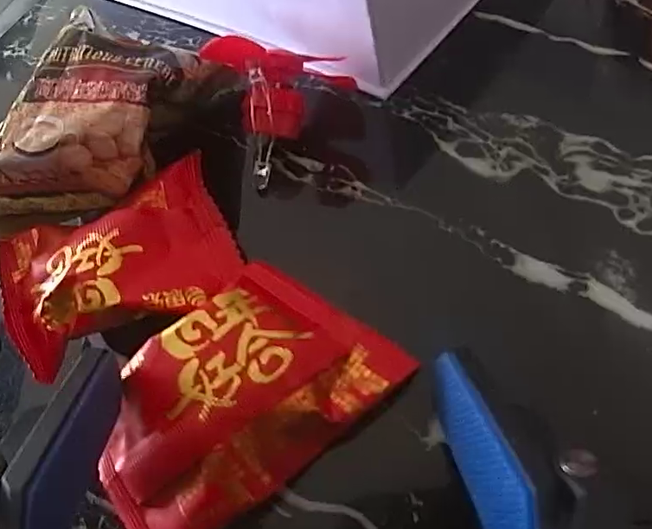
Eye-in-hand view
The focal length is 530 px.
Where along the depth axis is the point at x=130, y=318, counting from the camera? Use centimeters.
Depth: 14.0 cm.
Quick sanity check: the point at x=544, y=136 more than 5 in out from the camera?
yes
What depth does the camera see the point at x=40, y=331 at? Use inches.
The camera is 5.3 in from the point at x=40, y=331.
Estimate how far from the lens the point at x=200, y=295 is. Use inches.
Close to 5.6 in.
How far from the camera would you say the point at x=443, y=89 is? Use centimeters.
It's 17.7 cm away.
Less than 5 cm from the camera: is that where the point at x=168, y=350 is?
no
